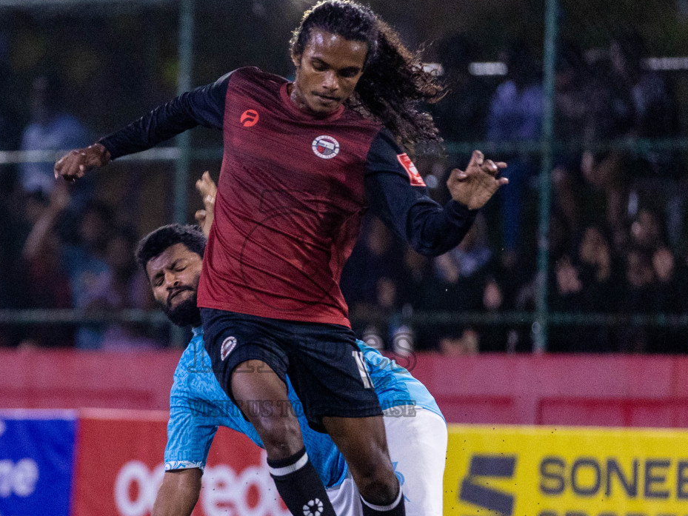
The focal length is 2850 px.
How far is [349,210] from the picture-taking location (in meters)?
9.31

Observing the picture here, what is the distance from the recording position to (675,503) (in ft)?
54.2

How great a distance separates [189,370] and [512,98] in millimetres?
10045

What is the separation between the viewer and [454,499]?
675 inches

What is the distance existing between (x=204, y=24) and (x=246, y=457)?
486cm

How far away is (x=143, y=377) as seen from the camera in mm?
21266

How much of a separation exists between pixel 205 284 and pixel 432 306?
33.7ft

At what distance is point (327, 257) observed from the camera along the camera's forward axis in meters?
9.36

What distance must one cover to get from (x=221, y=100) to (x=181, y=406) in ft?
4.01

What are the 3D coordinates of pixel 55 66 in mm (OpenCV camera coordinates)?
(-2563, -1702, 25308)

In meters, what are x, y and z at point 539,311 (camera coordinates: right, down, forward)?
(1.30, 0.35, 18.99)

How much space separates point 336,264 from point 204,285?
0.44 m

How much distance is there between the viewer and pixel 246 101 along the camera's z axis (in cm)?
964

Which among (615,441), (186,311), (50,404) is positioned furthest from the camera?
(50,404)

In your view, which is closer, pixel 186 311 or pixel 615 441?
pixel 186 311

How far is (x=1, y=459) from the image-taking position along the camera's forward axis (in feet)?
65.0

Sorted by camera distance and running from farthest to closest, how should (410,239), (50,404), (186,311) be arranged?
(50,404), (186,311), (410,239)

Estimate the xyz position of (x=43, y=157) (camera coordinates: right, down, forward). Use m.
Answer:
(-2.36, -0.79, 22.36)

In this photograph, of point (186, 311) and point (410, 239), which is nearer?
point (410, 239)

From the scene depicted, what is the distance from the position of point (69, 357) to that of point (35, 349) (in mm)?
789

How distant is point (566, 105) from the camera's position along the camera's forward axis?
19700 mm

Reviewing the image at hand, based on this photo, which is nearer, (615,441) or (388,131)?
(388,131)

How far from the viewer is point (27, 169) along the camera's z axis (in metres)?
23.8
